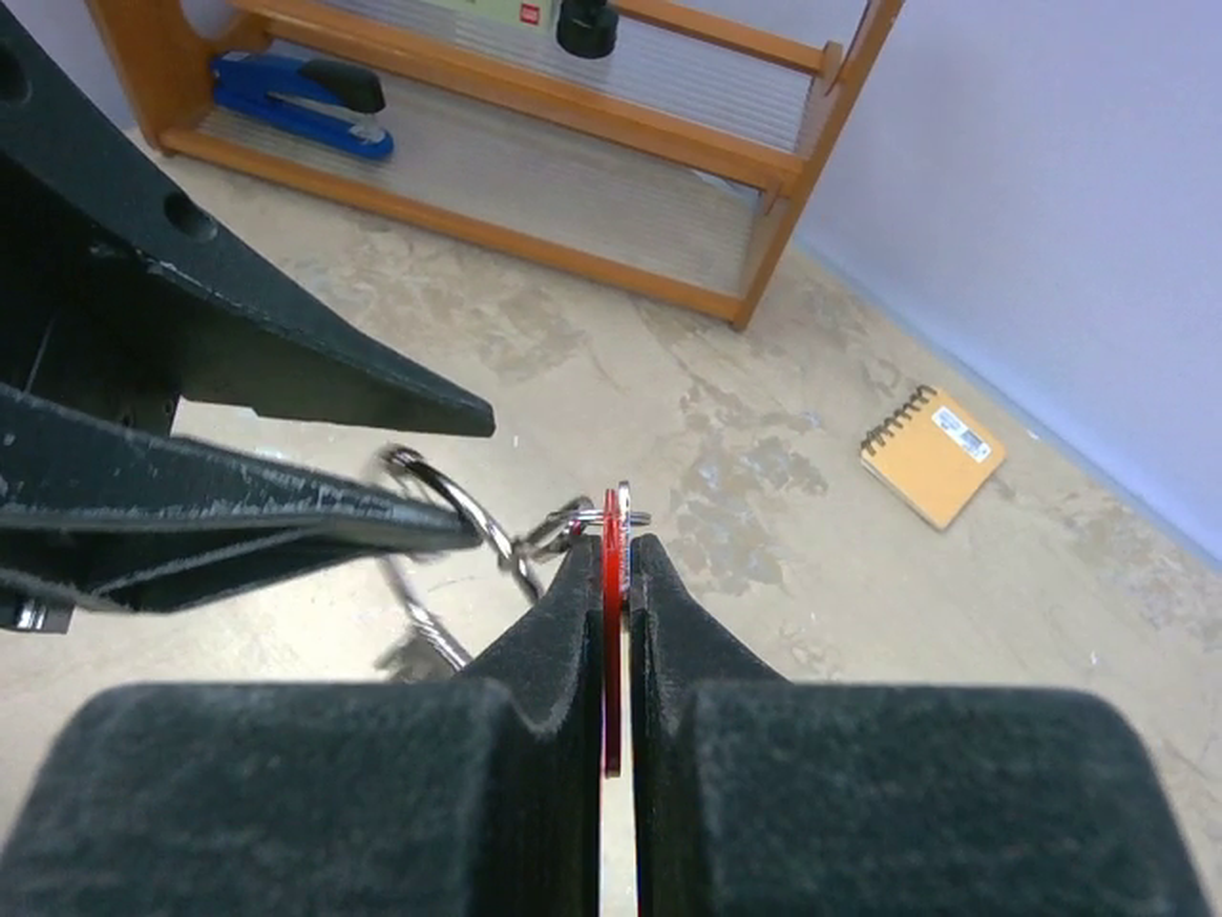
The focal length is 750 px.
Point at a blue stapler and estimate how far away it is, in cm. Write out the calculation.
Pixel: (319, 100)
Opposite edges: (212, 62), (375, 116)
Size in the image = sqrt((375 - 212)**2 + (116 - 62)**2) = 172 px
Actual size ~ 14.3 cm
Depth = focal length * actual size / size in the image = 750 * 14.3 / 172 = 62.4 cm
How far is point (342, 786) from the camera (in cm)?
3.1
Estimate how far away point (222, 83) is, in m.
0.61
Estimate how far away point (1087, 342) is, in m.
0.58
